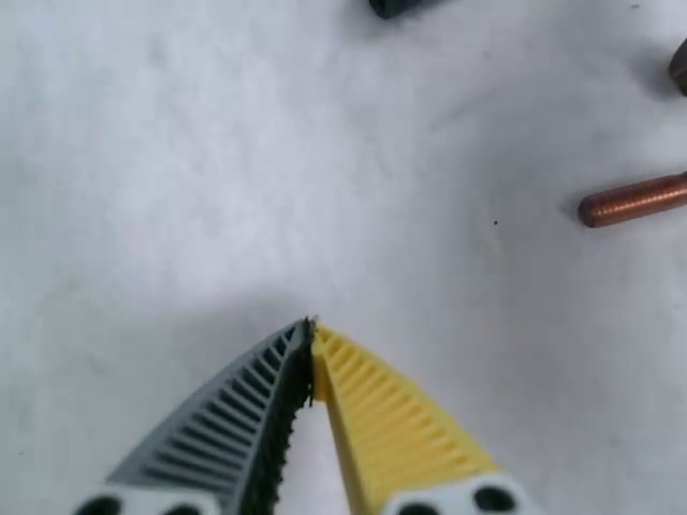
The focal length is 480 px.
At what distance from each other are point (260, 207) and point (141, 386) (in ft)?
0.207

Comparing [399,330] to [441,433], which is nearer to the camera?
[441,433]

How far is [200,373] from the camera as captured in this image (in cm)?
14.2

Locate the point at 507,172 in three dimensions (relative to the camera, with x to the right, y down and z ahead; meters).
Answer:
(0.050, -0.026, 0.148)

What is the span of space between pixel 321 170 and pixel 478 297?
0.061 m

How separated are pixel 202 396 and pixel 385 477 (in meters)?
0.040

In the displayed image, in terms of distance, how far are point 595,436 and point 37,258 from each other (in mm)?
172

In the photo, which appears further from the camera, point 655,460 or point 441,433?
point 655,460

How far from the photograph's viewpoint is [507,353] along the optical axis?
0.460 feet

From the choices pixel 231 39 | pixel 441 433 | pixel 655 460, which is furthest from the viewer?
pixel 231 39

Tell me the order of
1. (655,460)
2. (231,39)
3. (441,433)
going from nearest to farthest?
1. (441,433)
2. (655,460)
3. (231,39)

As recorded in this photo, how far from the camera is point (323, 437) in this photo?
13.7 cm

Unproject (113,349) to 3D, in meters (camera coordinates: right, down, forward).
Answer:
(-0.068, 0.027, 0.144)

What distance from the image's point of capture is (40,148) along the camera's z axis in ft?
0.504

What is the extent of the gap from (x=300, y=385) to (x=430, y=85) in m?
0.100

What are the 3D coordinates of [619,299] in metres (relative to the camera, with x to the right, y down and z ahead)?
(0.080, 0.012, 0.141)

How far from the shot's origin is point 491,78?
152 mm

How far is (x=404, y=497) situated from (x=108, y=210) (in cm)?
12.2

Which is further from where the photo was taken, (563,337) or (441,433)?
(563,337)

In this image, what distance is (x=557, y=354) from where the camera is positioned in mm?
140

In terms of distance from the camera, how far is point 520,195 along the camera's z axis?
0.480ft

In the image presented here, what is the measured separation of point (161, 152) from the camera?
0.152 m

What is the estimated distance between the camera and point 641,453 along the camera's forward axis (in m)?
0.135
